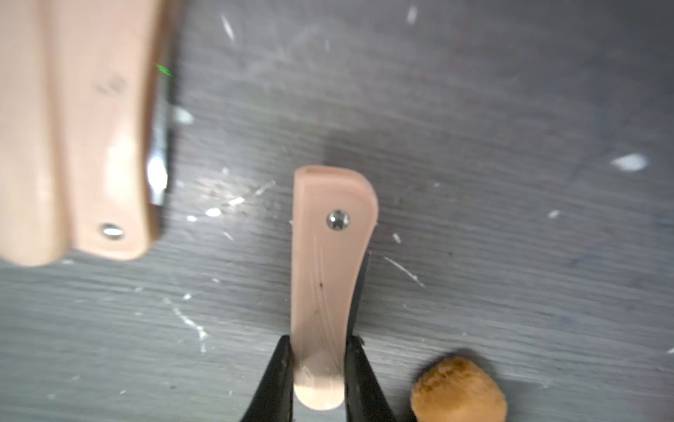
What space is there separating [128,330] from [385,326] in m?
0.111

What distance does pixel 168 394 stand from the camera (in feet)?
0.398

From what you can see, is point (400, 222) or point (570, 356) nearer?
point (400, 222)

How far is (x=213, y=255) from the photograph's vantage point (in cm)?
8.5

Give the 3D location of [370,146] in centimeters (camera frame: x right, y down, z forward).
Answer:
(1.3, -1.8, 6.9)

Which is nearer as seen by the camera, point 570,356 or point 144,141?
point 144,141

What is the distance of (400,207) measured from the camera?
7.6cm

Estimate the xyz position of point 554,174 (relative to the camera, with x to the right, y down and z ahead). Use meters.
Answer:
(0.069, -0.011, 0.071)

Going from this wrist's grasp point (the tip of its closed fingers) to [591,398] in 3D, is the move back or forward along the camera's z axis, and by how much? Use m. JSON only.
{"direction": "forward", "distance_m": 0.022}

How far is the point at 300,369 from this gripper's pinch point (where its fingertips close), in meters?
0.017

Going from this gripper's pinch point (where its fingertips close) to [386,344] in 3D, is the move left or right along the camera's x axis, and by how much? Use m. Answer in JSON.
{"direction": "right", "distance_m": 0.026}

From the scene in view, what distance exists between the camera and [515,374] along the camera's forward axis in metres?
0.111

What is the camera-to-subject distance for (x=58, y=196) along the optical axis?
6.8 centimetres

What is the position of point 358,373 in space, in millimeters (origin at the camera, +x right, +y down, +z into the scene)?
(10, 45, 71)

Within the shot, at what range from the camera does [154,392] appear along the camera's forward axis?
0.397 feet

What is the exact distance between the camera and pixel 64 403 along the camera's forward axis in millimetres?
126

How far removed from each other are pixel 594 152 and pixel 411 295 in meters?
0.069

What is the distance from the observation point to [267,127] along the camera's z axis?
0.217ft

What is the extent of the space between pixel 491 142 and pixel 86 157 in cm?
11.2

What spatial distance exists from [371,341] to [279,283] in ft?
0.157

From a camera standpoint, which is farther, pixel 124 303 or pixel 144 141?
pixel 124 303

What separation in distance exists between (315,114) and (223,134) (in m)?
0.026

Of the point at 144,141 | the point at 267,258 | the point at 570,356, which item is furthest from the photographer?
the point at 570,356

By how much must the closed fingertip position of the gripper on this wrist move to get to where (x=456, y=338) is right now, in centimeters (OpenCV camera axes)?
(5.6, 0.0, 0.6)

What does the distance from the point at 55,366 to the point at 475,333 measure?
0.196m

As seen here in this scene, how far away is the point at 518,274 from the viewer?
0.285 feet

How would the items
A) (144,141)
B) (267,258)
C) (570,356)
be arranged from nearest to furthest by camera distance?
(144,141) → (267,258) → (570,356)
